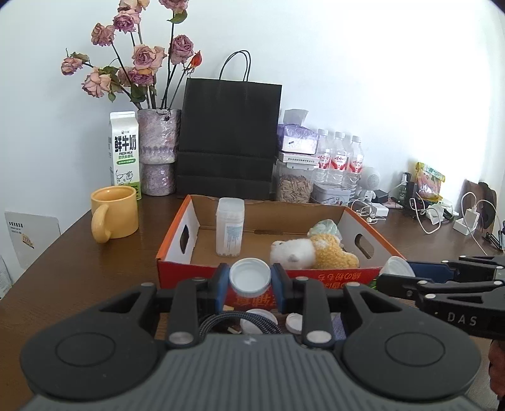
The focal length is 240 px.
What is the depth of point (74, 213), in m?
0.724
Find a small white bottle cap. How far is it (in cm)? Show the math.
Pixel: (250, 279)
Endpoints: (250, 257), (250, 298)
Apparent size = 298 - 257 = 41 px
True size ~ 2.5 cm
Distance from the camera = focal length * true size / apparent size = 240 * 2.5 / 41 = 14.6 cm
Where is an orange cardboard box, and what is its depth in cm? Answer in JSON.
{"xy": [176, 224], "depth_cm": 32.9}
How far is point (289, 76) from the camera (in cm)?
63.8
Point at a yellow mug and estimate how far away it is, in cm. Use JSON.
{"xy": [114, 211], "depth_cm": 37.3}
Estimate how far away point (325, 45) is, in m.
0.602
